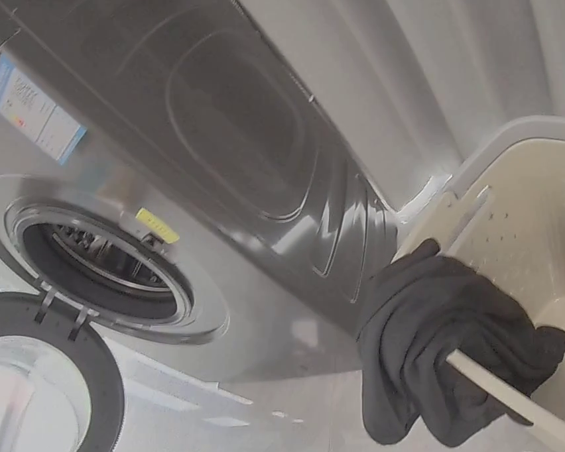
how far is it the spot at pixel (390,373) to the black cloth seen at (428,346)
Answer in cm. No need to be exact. 4 cm.
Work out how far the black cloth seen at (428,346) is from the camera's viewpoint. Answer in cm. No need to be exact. 22 cm.
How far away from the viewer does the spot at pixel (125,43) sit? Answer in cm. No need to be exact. 36 cm.
